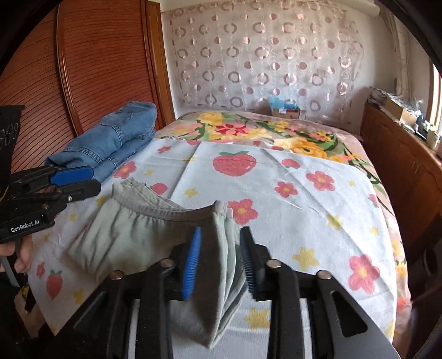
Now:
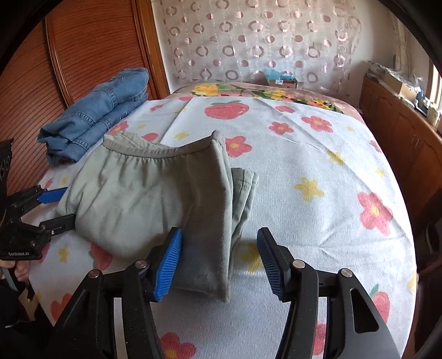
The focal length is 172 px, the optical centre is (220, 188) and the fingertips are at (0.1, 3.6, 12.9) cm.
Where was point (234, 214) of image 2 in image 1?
[235, 287]
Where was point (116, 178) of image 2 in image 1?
[128, 234]
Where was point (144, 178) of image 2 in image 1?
[155, 237]
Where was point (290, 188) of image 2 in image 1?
[289, 258]
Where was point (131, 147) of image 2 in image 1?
[141, 205]
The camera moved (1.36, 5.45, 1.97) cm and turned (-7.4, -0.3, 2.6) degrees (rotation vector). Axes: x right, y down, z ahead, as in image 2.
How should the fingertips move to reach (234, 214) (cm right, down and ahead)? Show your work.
In image 1: (235, 287)
Lens distortion: too large to triangulate
Estimated depth ≈ 13.8 cm
Right of the camera = (x - centre x) × depth / focal length = (234 - 220) × 13.8 / 172 = 1.1 cm
Down from the camera = (y - centre y) × depth / focal length = (214 - 188) × 13.8 / 172 = 2.1 cm
From the fingertips = (right, down, depth) - fingertips = (1.1, 2.1, 13.8) - (0.1, 3.6, 12.9) = (1.0, -1.5, 0.9) cm
Between the fingers? maybe
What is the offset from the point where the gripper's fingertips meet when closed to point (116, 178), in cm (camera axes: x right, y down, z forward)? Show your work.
In image 1: (128, 234)
Lens distortion: too large to triangulate
Estimated depth ≈ 16.1 cm
Right of the camera ≈ -11.3 cm
Down from the camera ≈ -1.1 cm
From the fingertips = (right, down, depth) - fingertips = (-11.3, -1.1, 16.1) - (0.1, 3.6, 12.9) = (-11.4, -4.7, 3.2) cm
Between the fingers? no
